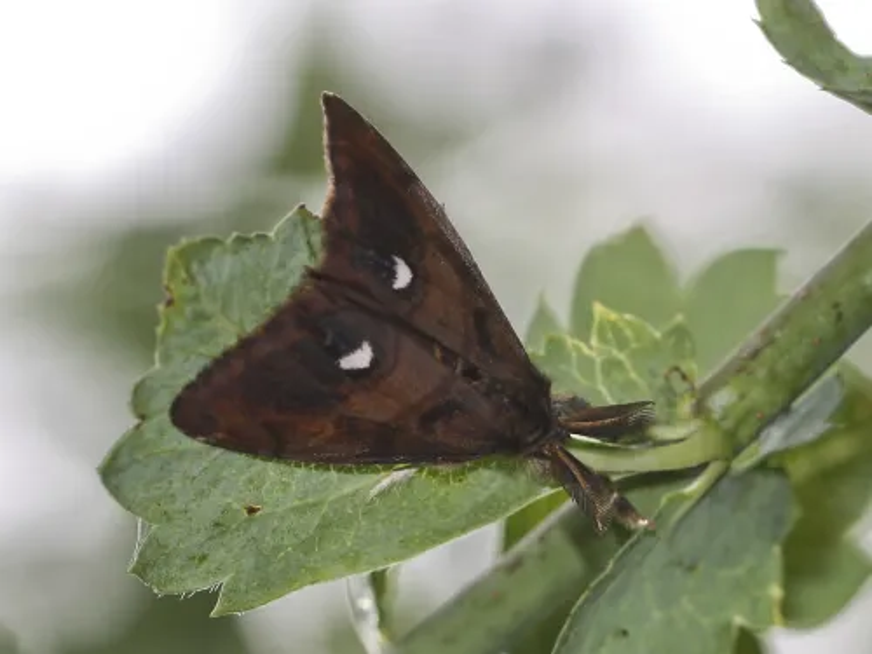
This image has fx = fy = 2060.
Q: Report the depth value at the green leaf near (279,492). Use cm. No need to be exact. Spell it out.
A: Eight centimetres.
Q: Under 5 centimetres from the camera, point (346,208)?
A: Nope.
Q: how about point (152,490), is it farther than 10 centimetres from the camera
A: Nope.
